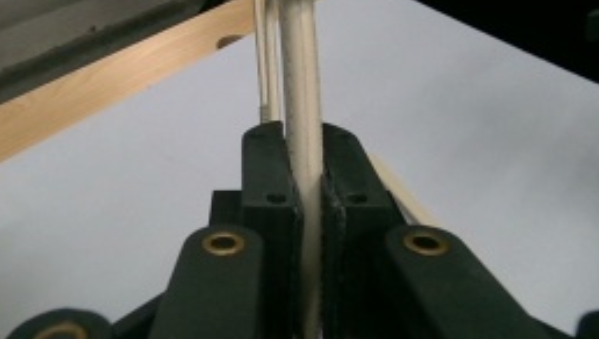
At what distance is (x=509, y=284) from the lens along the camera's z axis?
413 mm

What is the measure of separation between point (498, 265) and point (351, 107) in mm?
203

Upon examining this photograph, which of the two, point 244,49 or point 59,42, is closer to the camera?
point 244,49

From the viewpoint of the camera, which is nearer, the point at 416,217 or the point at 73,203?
the point at 73,203

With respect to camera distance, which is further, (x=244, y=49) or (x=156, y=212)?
(x=244, y=49)

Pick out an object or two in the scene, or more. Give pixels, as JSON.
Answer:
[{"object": "hanger", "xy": [298, 89]}]

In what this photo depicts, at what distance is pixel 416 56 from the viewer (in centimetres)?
60.7

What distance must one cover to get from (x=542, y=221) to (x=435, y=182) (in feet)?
0.304

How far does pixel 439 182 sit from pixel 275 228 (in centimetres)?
41.7

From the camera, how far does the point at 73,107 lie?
49.6 cm

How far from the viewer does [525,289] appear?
16.22 inches

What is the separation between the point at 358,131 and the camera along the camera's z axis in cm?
50.6

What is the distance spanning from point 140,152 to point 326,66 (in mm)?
237

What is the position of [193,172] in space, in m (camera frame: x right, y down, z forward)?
(-0.094, 0.003, 0.441)

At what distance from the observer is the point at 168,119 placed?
1.576 ft

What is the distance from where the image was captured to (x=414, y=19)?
2.191 feet

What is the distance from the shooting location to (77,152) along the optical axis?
1.429 ft

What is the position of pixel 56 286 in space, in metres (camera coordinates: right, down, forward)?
(-0.175, 0.084, 0.351)
